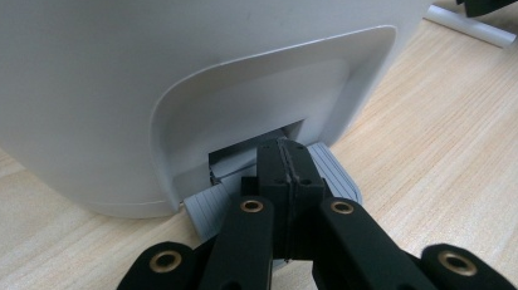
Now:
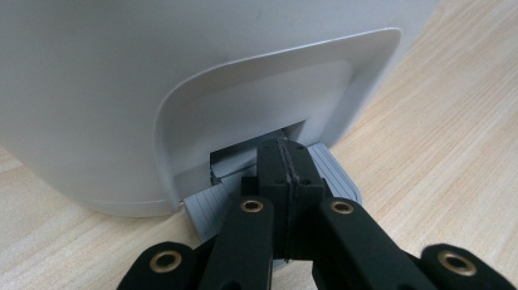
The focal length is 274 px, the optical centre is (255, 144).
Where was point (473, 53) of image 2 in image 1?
[475, 49]
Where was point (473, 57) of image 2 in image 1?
[475, 53]
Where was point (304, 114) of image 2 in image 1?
[303, 114]
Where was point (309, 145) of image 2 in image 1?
[309, 144]
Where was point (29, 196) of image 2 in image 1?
[32, 199]
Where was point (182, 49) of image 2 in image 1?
[174, 51]
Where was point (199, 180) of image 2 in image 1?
[198, 180]
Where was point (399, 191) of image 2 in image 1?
[400, 189]
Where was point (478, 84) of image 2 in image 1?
[480, 80]
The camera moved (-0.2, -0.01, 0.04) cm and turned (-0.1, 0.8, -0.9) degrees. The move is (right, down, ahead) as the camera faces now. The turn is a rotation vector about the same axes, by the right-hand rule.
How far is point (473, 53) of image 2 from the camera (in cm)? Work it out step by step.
In image 1: (475, 49)
Lens distortion: small
Without the rotation = (475, 49) rotated by (0.1, -0.8, 0.9) degrees = (470, 53)
Shift in x = 470 - 473 = -3 px, too small to triangulate
Depth: about 21.9 cm
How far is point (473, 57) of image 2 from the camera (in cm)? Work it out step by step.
In image 1: (475, 53)
Lens distortion: small
Without the rotation = (475, 53) rotated by (0.1, -0.8, 0.9) degrees = (470, 57)
Shift in x = 470 - 473 = -3 px, too small to triangulate
Depth: about 21.5 cm
